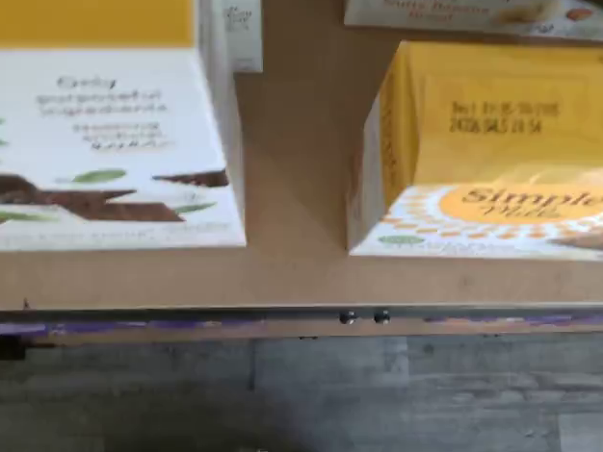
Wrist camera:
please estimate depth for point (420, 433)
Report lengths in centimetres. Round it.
It's roughly 97 centimetres from the lens.
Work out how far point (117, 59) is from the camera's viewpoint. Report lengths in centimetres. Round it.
10 centimetres or so.
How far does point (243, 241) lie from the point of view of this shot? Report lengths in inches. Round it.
Maybe 11 inches.
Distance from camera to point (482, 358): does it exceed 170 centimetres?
No.
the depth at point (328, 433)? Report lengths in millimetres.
It's about 969 millimetres away.
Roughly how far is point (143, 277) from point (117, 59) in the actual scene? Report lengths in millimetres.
My estimate is 199 millimetres.
